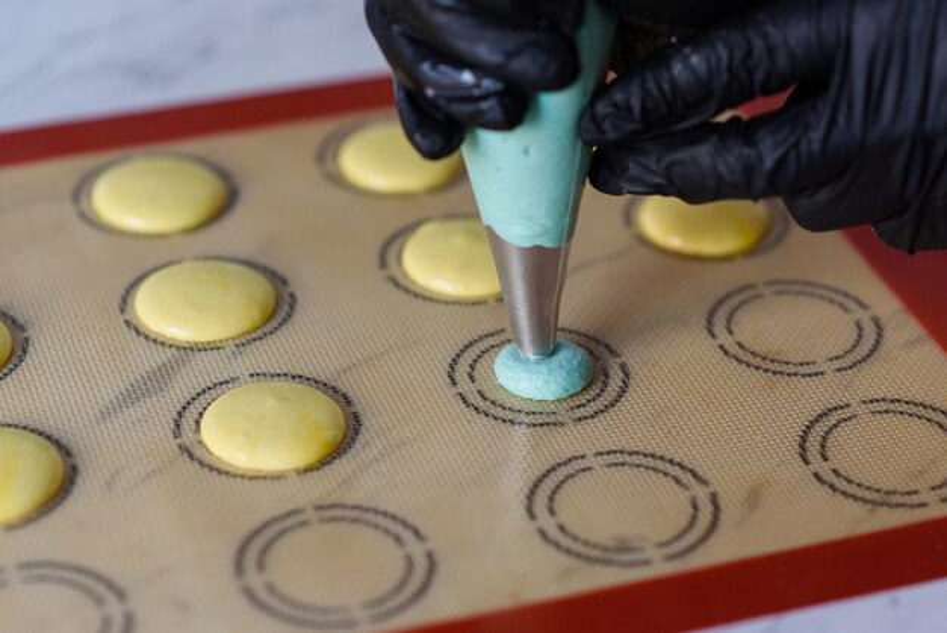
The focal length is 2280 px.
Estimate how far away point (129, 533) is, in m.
0.550
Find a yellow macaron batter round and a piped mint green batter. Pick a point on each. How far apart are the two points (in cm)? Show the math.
Yellow macaron batter round: pixel (273, 426), depth ≈ 57.6 cm
Piped mint green batter: pixel (543, 371), depth ≈ 59.3 cm
Gap in the image plane ≈ 7.0 cm
Depth gap = 59.3 − 57.6 = 1.7 cm
Total distance = √(gap in the image plane² + depth gap²) = √(7.0² + 1.7²) = 7.2 cm
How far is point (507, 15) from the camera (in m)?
0.515
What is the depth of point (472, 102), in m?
0.527
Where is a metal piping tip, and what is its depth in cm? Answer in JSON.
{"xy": [531, 291], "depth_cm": 57.9}
